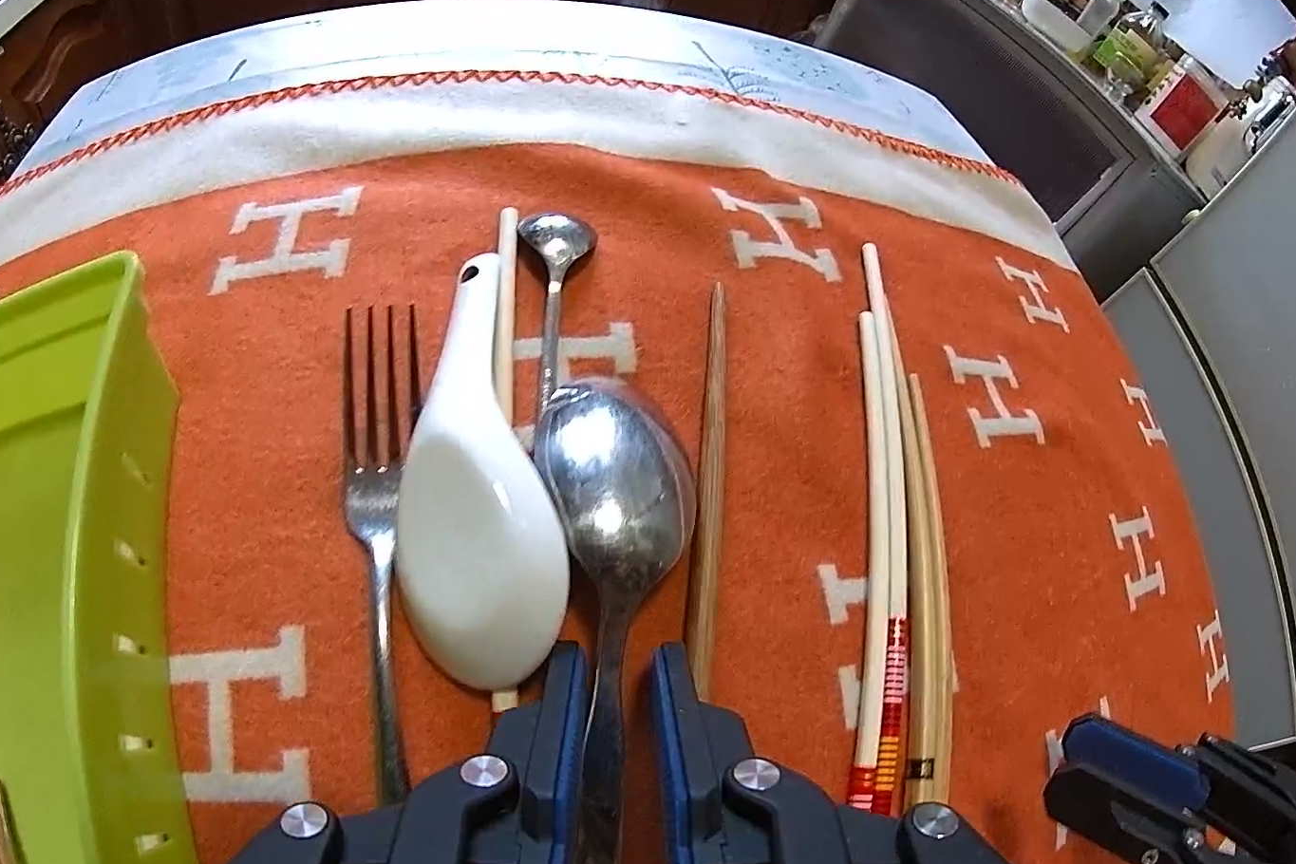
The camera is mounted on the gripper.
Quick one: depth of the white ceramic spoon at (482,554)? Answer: About 4.5 inches
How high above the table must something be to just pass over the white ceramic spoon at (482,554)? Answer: About 0.9 inches
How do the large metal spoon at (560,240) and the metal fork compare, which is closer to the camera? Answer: The metal fork
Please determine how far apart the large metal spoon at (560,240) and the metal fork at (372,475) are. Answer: About 3.7 inches
